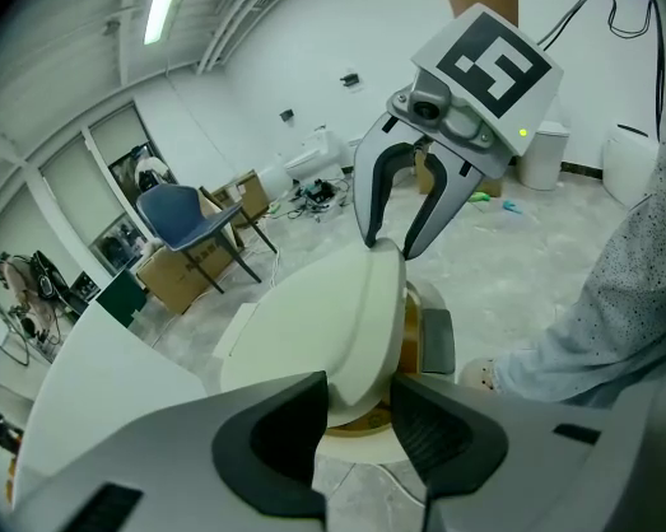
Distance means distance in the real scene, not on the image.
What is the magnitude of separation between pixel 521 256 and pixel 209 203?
200.7cm

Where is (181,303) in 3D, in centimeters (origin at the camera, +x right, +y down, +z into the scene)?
(-116.8, 26.5, 129.9)

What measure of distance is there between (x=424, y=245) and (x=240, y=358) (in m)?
0.23

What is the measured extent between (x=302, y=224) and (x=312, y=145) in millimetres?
1274

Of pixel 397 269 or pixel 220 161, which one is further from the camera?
pixel 220 161

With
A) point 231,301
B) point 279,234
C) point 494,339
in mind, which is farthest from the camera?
point 279,234

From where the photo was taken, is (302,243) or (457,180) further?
(302,243)

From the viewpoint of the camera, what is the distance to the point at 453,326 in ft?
1.74

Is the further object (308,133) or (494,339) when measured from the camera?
(308,133)

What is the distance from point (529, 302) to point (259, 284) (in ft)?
4.36

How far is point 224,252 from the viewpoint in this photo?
1.59 m

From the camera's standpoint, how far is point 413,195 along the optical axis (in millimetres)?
1335

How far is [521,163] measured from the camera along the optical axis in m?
0.94

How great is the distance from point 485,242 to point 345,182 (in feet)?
5.88

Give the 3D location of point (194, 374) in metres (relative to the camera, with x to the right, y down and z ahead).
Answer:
(-0.677, 0.499, 0.754)

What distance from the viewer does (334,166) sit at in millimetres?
2304

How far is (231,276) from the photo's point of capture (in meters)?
1.42

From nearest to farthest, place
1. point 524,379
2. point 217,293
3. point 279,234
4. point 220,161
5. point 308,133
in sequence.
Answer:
1. point 524,379
2. point 217,293
3. point 279,234
4. point 308,133
5. point 220,161

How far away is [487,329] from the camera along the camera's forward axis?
47.2cm

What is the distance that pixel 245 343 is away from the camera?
0.707 ft

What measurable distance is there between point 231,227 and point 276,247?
0.50 meters

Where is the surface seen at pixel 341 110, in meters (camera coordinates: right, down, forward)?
(0.058, -1.878, 2.008)

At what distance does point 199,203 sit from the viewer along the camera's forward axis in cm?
127.1
